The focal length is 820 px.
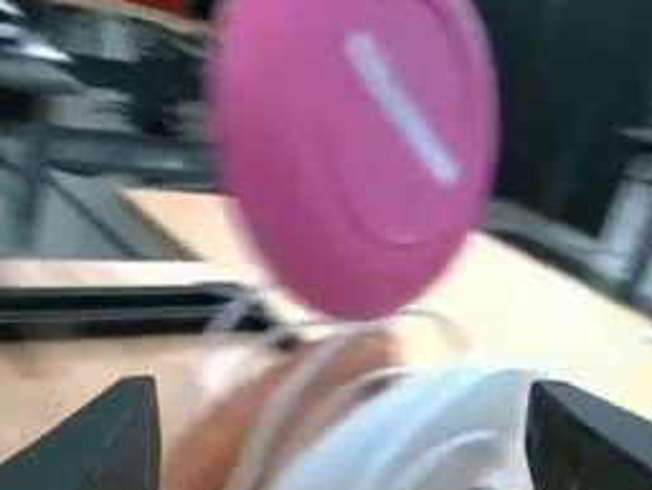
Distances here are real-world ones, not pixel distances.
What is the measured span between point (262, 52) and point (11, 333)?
0.467 metres

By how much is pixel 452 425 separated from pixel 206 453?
0.142 m

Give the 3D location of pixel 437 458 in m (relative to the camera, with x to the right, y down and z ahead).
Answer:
(0.059, 0.115, 0.444)

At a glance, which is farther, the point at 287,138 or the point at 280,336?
the point at 280,336

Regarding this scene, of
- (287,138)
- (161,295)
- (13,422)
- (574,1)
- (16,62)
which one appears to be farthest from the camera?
(574,1)

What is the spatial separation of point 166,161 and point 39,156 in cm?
75.9

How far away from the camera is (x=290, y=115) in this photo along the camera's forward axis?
0.339m

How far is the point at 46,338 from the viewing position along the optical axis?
72.3cm

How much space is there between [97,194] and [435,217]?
299.9cm

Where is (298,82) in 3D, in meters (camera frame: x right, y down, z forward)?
(-0.012, -0.067, 0.342)

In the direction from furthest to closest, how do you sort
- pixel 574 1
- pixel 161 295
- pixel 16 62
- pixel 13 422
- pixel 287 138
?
pixel 574 1, pixel 16 62, pixel 161 295, pixel 13 422, pixel 287 138

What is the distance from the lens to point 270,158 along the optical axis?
342mm

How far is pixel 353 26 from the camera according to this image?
36.8 cm

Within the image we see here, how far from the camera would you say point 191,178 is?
132.29 inches

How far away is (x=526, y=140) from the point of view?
208.50 inches

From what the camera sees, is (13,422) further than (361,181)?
Yes

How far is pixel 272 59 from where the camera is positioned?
1.104ft

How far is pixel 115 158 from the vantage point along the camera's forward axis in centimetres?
326.3

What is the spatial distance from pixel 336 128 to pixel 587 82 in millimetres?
4944

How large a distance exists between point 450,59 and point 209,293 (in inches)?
20.23

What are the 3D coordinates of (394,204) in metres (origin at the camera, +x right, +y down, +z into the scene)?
(0.031, -0.019, 0.387)

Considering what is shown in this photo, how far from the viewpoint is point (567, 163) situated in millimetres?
5091

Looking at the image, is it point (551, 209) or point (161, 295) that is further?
point (551, 209)
